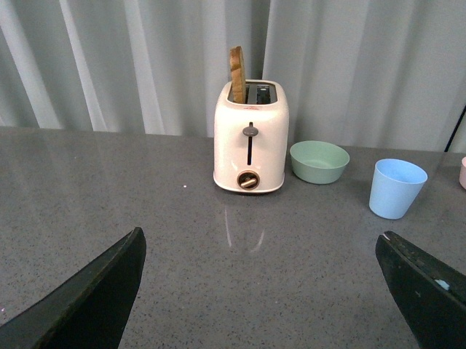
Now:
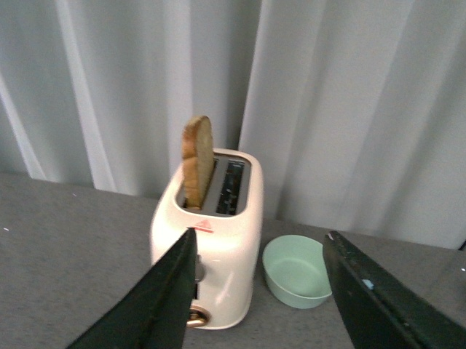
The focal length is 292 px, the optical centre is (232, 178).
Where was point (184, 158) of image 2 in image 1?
[232, 69]
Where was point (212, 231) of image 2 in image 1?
[259, 109]
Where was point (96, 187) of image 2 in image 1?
[147, 133]
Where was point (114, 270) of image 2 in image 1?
[179, 173]
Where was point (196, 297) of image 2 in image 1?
[249, 163]
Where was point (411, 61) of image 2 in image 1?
out of view
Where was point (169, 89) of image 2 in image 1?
[206, 38]
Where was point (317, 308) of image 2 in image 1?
[333, 184]
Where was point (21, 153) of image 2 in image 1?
[87, 109]
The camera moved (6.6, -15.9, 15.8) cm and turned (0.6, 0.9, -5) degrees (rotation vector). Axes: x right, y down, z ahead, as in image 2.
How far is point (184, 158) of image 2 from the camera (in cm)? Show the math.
Same point in image 1: (232, 69)
Lens distortion: small
Without the rotation = (232, 69) rotated by (-0.6, -0.9, 5) degrees = (237, 73)
Shift in y = 73 - 158 = -85 px
Pixels from centre = 73 - 178 = -105 px
Depth = (focal length * move down - pixels from centre * move ahead) / shift = (292 * (-15.9) - (-105) * 15.8) / (-85) = (-4642.8 - (-1659)) / (-85) = -2983.8 / (-85) = 35.1 cm
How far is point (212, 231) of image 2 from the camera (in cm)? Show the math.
Same point in image 1: (259, 109)
Lens distortion: small
Without the rotation = (259, 109) rotated by (-0.6, -0.9, 5) degrees = (260, 115)
Shift in y = 115 - 231 = -116 px
Pixels from centre = 115 - 178 = -63 px
Depth = (focal length * move down - pixels from centre * move ahead) / shift = (292 * (-15.9) - (-63) * 15.8) / (-116) = (-4642.8 - (-995.4)) / (-116) = -3647.4 / (-116) = 31.4 cm
